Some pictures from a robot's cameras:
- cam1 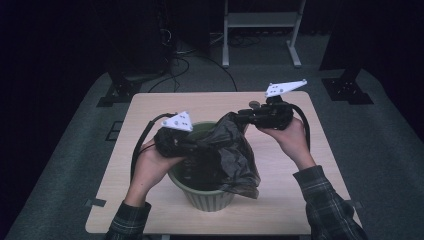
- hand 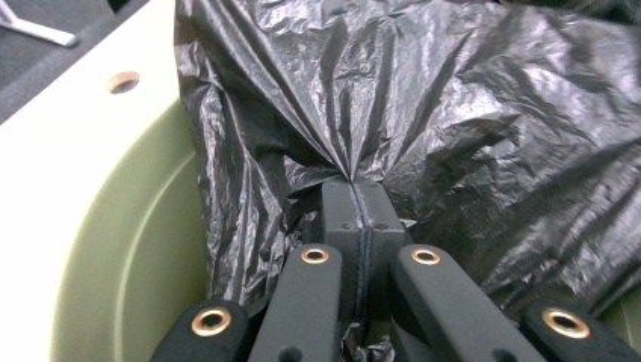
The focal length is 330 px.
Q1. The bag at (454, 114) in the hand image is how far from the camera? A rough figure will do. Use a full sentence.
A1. The camera sees the bag at (454, 114) in the hand image at a depth of 13 cm.

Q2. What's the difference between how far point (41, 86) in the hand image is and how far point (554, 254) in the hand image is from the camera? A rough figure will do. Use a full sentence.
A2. Point (41, 86) in the hand image is more remote from the camera than point (554, 254) in the hand image by 127 cm.

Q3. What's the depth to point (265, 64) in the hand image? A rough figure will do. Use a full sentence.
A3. Seen from the camera, point (265, 64) in the hand image lies at a depth of 13 cm.

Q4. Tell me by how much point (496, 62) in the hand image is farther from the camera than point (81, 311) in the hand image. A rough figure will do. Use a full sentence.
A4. Point (496, 62) in the hand image sits deeper in the scene than point (81, 311) in the hand image, by 4 cm.

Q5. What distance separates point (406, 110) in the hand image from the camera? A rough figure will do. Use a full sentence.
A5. Looking through the camera, point (406, 110) in the hand image is about 13 cm away.

